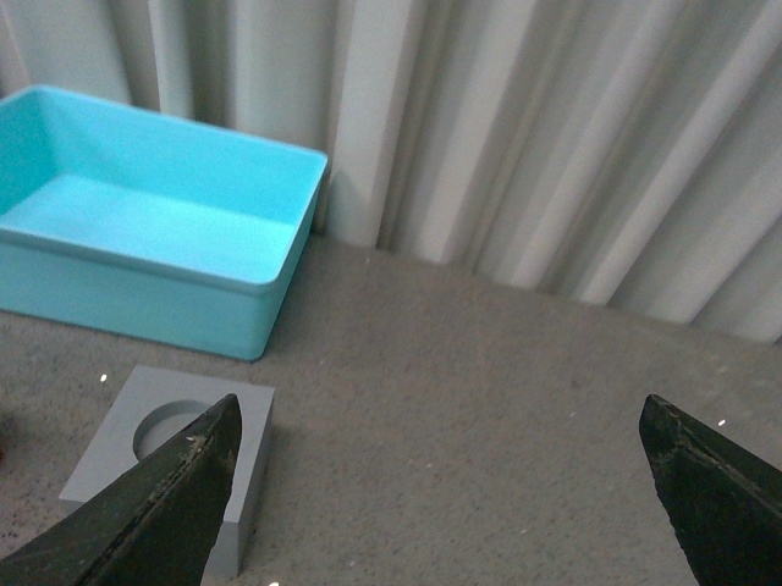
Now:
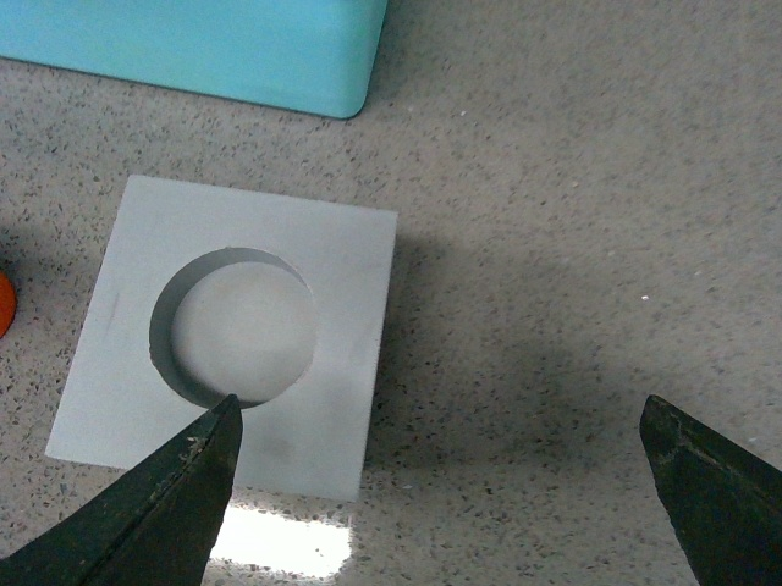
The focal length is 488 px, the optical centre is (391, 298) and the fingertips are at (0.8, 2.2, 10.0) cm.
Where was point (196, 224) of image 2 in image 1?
[166, 389]
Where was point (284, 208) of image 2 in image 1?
[214, 383]
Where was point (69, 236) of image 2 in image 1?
[51, 420]
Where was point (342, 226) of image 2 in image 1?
[244, 394]
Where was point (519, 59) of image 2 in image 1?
[356, 336]
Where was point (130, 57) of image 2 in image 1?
[121, 318]
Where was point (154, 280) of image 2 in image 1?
[139, 414]
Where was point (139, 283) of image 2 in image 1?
[131, 415]
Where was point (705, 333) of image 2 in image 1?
[466, 485]
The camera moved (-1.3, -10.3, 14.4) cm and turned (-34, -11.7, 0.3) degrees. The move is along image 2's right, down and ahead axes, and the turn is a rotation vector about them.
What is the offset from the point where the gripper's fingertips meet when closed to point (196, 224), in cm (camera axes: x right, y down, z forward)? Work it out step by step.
Same point in image 1: (166, 389)
Lens distortion: small
With the camera's turn undone = (166, 389) rotated by (34, 11.7, -0.3) degrees = (269, 91)
Parallax in y = 91 - 224 = -133 px
Pixels from centre = 91 - 298 = -207 px
Depth = (focal length × move down - pixels from centre × move ahead) / parallax = (488 × (-10.3) - (-207) × 14.4) / (-133) = (-5026.4 - (-2980.8)) / (-133) = -2045.6 / (-133) = 15.4 cm
Right of the camera = (x - centre x) × depth / focal length = (196 - 391) × 15.4 / 488 = -6.2 cm
Down from the camera = (y - centre y) × depth / focal length = (224 - 298) × 15.4 / 488 = -2.3 cm
From the fingertips = (right, down, depth) - fingertips = (-6.2, -2.3, 15.4) - (0.8, 2.2, 10.0) = (-7.0, -4.5, 5.4) cm
Between the fingers? no
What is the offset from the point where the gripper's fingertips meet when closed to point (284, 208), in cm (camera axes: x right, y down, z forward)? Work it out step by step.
Same point in image 1: (214, 383)
Lens distortion: small
With the camera's turn undone = (214, 383) rotated by (34, 11.7, -0.3) degrees = (314, 83)
Parallax in y = 83 - 208 = -125 px
Pixels from centre = 83 - 298 = -215 px
Depth = (focal length × move down - pixels from centre × move ahead) / parallax = (488 × (-10.3) - (-215) × 14.4) / (-125) = (-5026.4 - (-3096)) / (-125) = -1930.4 / (-125) = 15.4 cm
Right of the camera = (x - centre x) × depth / focal length = (284 - 391) × 15.4 / 488 = -3.4 cm
Down from the camera = (y - centre y) × depth / focal length = (208 - 298) × 15.4 / 488 = -2.8 cm
From the fingertips = (right, down, depth) - fingertips = (-3.4, -2.8, 15.4) - (0.8, 2.2, 10.0) = (-4.2, -5.0, 5.4) cm
Between the fingers? no
